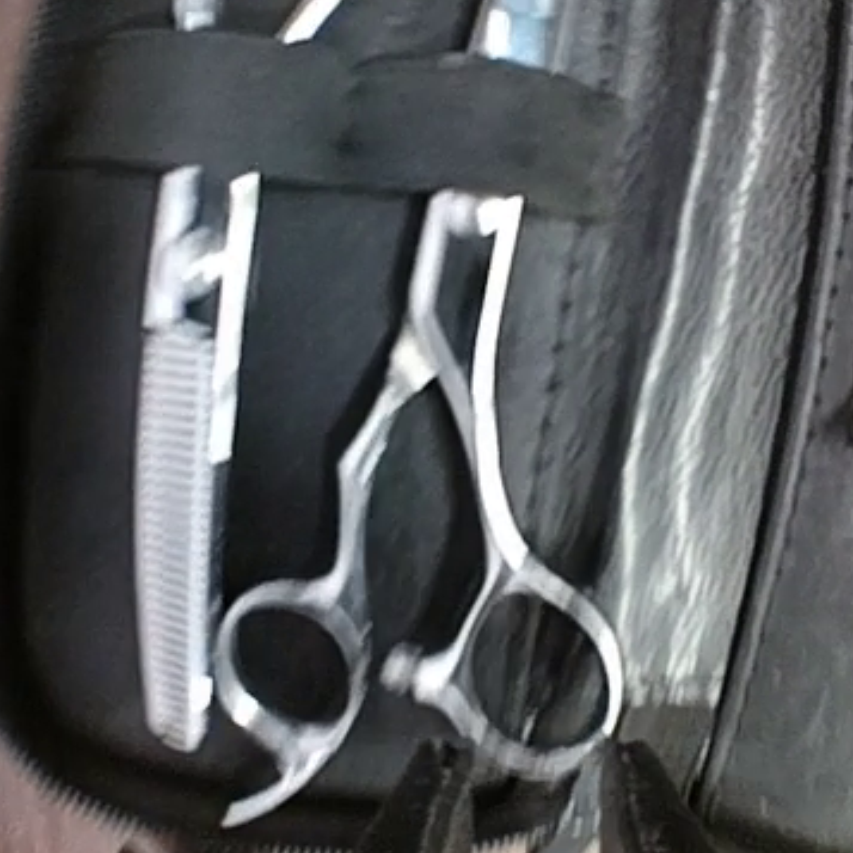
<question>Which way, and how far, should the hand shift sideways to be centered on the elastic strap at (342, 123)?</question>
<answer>It comes to 26 millimeters to the left.</answer>
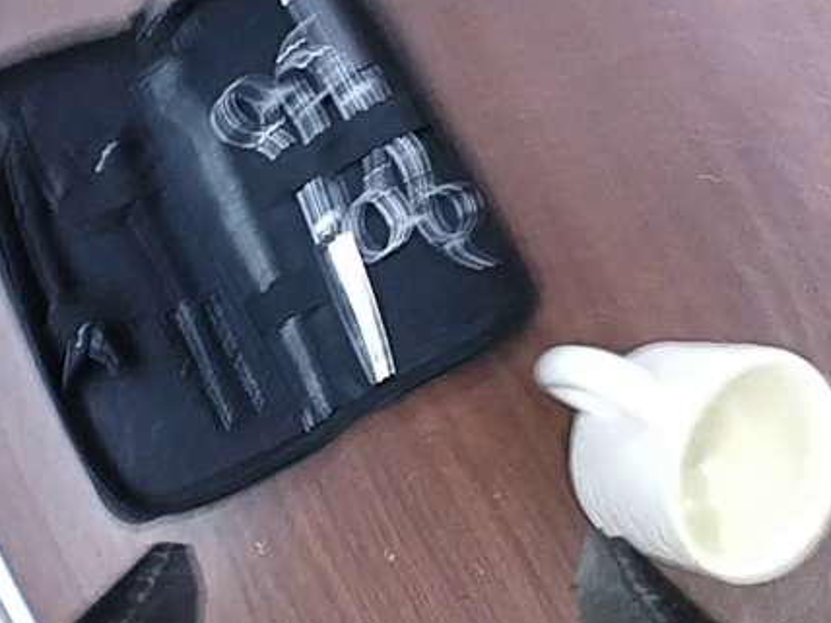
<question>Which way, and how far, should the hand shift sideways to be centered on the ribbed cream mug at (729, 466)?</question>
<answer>It comes to 155 millimeters to the right.</answer>
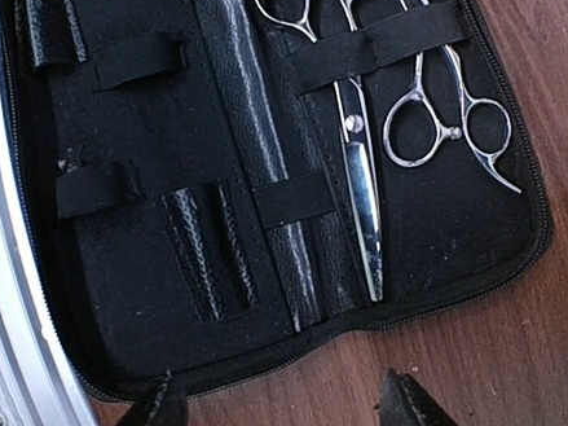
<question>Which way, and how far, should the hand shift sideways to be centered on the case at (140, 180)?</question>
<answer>It comes to 56 millimeters to the left.</answer>
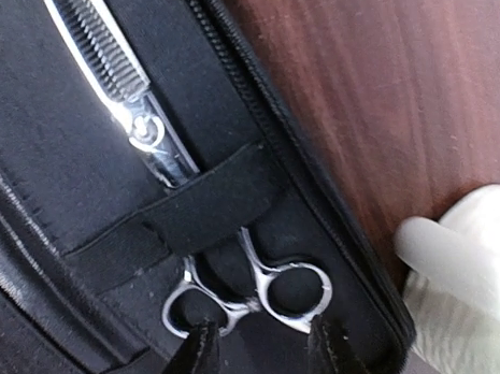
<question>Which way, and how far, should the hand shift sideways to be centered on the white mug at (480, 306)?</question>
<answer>It comes to 78 millimeters to the right.</answer>
